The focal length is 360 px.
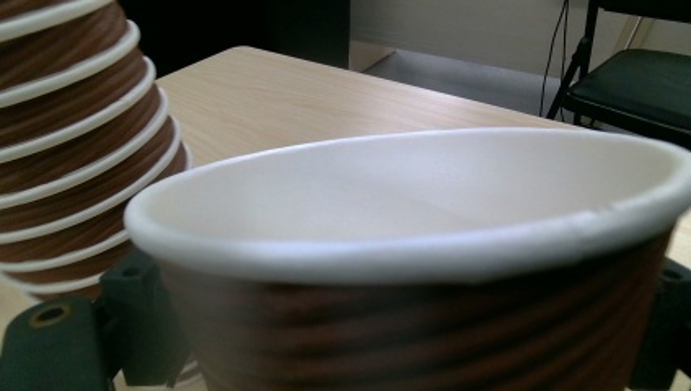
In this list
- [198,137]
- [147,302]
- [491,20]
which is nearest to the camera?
[147,302]

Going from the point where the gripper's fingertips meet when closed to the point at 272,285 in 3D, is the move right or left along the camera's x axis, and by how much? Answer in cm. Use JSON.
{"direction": "left", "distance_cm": 1.8}

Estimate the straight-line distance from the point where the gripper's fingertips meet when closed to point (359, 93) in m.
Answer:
0.378

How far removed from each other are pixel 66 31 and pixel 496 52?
1673 millimetres

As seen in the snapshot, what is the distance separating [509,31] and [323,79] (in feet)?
4.126

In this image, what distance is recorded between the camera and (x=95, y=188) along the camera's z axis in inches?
4.80

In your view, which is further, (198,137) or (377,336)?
(198,137)

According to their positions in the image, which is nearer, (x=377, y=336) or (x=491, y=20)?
(x=377, y=336)

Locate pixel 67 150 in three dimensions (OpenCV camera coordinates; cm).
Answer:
(-8.8, -1.4, 11.2)

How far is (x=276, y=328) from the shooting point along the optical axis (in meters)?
0.048

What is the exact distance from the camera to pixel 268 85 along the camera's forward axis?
50.1 cm

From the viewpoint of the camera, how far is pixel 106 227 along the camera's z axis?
0.424 ft

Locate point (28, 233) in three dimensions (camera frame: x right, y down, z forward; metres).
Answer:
(-0.106, 0.013, 0.118)

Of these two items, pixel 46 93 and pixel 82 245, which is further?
pixel 82 245

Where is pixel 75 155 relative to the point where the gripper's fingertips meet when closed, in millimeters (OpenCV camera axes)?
(-96, -19, 2)

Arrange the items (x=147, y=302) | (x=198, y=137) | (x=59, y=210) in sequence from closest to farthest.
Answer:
(x=147, y=302) → (x=59, y=210) → (x=198, y=137)

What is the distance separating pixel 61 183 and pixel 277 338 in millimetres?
107

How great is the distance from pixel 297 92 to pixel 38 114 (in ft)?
1.296

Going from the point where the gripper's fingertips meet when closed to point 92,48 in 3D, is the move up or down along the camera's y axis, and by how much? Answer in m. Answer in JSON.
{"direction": "up", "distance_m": 0.052}

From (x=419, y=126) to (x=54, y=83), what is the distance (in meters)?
0.340

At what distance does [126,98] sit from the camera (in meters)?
0.119

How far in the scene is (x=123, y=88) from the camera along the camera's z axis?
0.118 meters

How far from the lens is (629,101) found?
847 mm

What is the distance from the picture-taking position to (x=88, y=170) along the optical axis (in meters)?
0.116

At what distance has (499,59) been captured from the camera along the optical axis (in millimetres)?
1504

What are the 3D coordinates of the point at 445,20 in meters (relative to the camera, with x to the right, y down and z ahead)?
(0.451, -0.783, 1.577)

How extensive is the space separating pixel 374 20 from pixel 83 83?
1.922 meters
